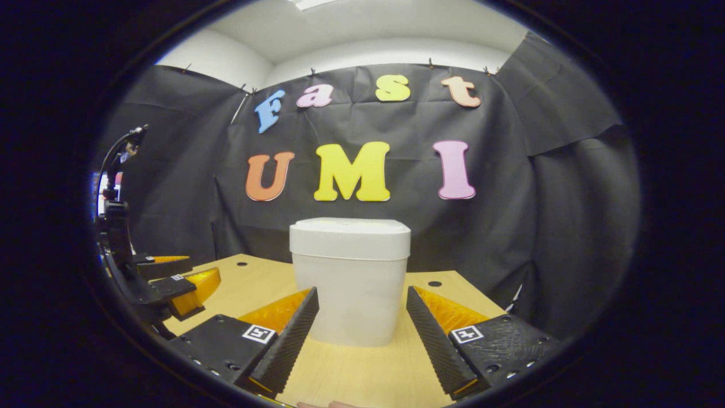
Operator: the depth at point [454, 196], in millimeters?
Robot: I'd say 704 mm.
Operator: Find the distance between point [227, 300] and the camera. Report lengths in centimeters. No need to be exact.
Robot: I'd say 37 cm.
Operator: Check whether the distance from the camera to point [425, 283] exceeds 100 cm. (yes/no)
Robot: no
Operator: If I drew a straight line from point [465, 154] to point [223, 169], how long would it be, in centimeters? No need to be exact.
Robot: My estimate is 133 cm.
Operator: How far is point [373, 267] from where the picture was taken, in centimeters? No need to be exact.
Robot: Somewhere near 25 cm.
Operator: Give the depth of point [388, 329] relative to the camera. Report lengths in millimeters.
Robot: The depth is 255 mm.
